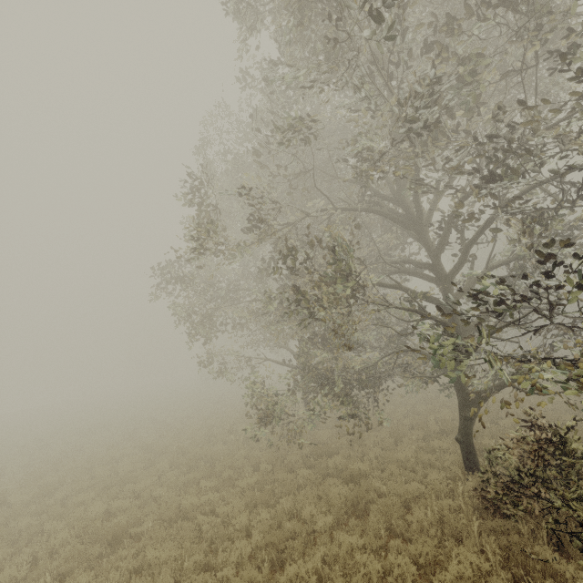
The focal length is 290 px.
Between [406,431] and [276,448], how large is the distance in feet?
19.8

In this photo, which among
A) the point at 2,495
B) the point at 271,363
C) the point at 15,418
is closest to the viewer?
the point at 2,495

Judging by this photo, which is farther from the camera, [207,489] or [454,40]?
[207,489]

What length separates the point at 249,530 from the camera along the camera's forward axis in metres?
7.69

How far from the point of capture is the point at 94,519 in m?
8.94

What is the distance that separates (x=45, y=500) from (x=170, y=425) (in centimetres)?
888

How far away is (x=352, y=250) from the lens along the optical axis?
5414 mm

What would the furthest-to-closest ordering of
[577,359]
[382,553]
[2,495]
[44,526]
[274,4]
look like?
[2,495]
[44,526]
[274,4]
[382,553]
[577,359]

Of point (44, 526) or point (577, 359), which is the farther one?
point (44, 526)

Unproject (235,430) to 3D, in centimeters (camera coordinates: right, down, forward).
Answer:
(-327, 810, 1700)

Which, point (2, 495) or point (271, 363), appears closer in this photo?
point (2, 495)

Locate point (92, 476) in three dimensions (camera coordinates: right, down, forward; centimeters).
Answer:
(-888, 827, 1300)

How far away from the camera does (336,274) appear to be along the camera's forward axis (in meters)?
7.29

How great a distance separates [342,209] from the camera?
32.0ft

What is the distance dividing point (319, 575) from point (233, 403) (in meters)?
22.4

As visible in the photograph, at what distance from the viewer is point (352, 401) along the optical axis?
11.2m

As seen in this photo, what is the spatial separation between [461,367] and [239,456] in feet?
34.8

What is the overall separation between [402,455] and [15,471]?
1859 centimetres

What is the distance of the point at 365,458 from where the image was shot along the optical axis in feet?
35.7

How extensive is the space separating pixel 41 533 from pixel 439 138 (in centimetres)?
1614

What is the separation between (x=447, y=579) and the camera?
4.97 metres

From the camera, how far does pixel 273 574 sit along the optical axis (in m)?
6.31
